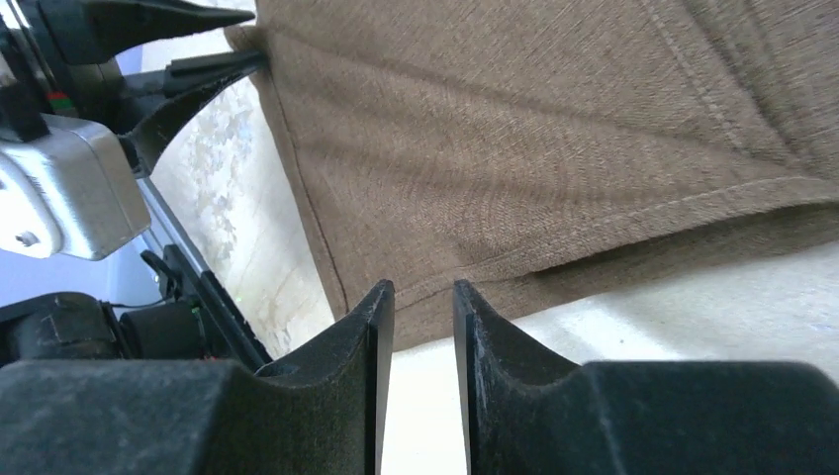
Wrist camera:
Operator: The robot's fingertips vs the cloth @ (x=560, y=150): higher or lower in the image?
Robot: lower
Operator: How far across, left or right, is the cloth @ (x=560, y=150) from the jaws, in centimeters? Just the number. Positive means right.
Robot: +5.4
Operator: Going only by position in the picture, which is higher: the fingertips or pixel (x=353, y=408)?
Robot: the fingertips
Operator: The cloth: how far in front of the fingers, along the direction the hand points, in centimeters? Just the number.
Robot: 5.2
